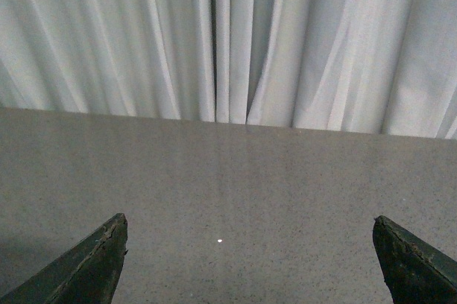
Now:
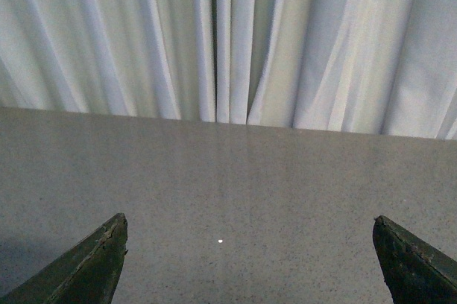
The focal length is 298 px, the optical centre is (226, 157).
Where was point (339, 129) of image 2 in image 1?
[339, 128]
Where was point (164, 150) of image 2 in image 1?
[163, 150]
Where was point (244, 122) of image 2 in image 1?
[243, 122]
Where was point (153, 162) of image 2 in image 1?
[152, 162]
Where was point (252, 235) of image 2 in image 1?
[251, 234]
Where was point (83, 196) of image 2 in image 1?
[83, 196]
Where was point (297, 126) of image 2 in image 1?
[297, 125]
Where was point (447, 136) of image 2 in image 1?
[447, 135]
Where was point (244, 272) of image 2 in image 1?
[244, 271]
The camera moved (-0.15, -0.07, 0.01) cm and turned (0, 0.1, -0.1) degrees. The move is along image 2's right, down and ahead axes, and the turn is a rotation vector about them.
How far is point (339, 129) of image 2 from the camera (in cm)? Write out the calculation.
Same point in image 1: (339, 128)
Lens distortion: small
Corrected for the turn = (339, 128) rotated by (0, -0.1, 0.1) degrees = (338, 128)
Shift in x = 338 - 339 = -1 px, too small to triangulate
Estimated depth ≈ 63.6 cm
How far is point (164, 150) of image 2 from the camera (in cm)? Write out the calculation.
Same point in image 1: (163, 150)
Lens distortion: small
Corrected for the turn = (163, 150) rotated by (0, -0.1, 0.1) degrees = (162, 150)
Shift in x = 162 - 164 = -2 px, too small to triangulate
Estimated depth ≈ 59.5 cm
